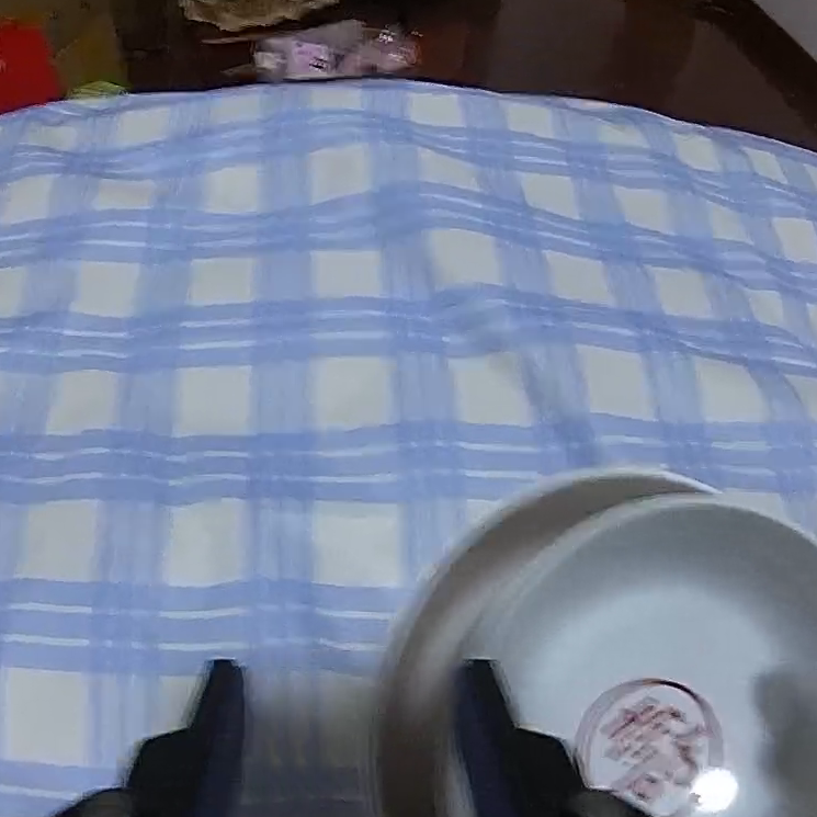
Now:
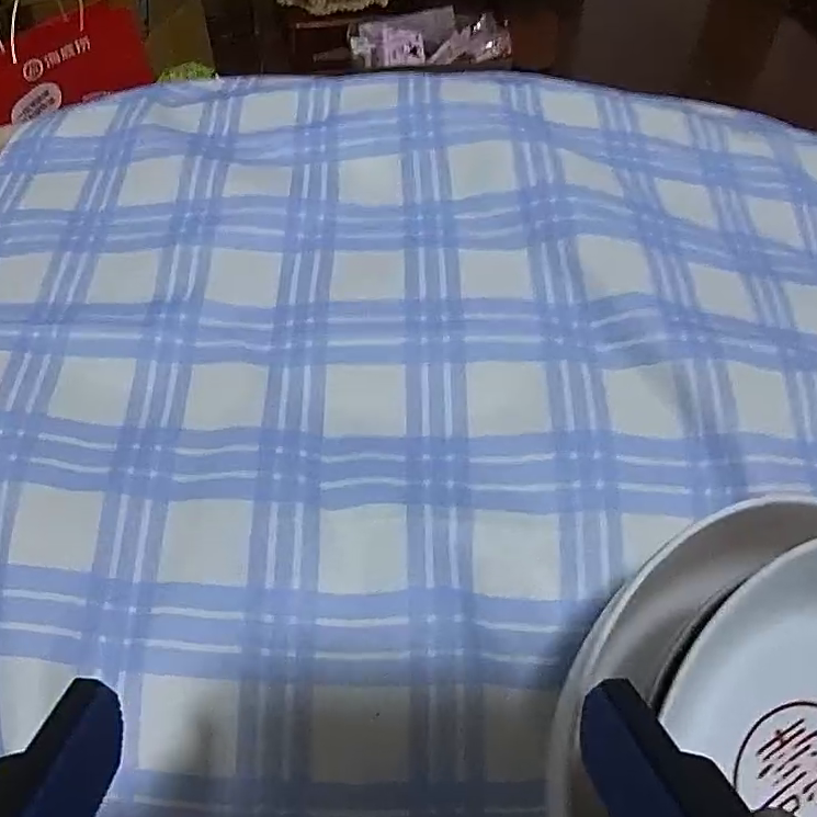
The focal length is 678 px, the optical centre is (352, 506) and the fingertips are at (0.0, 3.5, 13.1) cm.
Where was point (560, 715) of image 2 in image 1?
[397, 699]
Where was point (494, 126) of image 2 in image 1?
[355, 130]
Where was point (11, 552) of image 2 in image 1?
out of view
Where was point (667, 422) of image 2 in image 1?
[515, 409]
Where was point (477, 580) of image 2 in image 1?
[317, 570]
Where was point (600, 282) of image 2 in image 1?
[449, 274]
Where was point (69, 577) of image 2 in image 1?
out of view
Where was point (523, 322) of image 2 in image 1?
[371, 318]
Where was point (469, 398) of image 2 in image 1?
[315, 394]
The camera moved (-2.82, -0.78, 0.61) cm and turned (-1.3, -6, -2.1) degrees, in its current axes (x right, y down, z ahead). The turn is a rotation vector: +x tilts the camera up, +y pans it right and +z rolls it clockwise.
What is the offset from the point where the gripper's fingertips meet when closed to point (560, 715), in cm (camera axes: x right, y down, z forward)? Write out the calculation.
Match in image 1: (397, 699)
Lens distortion: too large to triangulate
Depth by eye ≈ 14.5 cm
Right of the camera ≈ 4.8 cm
Down from the camera ≈ 4.8 cm
Offset = (right, down, depth) - fingertips = (4.8, 4.8, 14.5) - (0.0, 3.5, 13.1) = (4.8, 1.3, 1.4) cm
Between the fingers? maybe
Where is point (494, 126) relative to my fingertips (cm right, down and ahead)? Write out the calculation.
Match in image 1: (355, 130)
Lens distortion: too large to triangulate
Depth by eye ≈ 27.2 cm
Right of the camera ≈ 6.5 cm
Down from the camera ≈ -17.5 cm
Offset = (right, down, depth) - fingertips = (6.5, -17.5, 27.2) - (0.0, 3.5, 13.1) = (6.5, -21.0, 14.1) cm
Between the fingers? no
